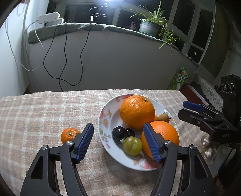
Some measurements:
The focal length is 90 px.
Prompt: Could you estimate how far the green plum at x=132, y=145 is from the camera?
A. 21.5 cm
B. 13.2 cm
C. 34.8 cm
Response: B. 13.2 cm

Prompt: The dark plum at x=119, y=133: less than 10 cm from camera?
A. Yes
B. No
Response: B. No

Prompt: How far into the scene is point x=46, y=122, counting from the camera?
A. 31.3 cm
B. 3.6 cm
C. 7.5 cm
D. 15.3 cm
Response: D. 15.3 cm

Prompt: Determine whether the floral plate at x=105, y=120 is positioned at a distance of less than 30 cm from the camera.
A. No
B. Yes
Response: B. Yes

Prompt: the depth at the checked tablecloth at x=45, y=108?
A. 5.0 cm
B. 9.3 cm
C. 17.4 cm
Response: C. 17.4 cm

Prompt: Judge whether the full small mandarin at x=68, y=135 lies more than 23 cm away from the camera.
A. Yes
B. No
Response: B. No

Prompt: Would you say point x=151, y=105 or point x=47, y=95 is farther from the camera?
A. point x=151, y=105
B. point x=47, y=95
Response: B. point x=47, y=95

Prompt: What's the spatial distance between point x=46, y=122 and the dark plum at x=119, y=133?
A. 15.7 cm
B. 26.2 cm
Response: A. 15.7 cm

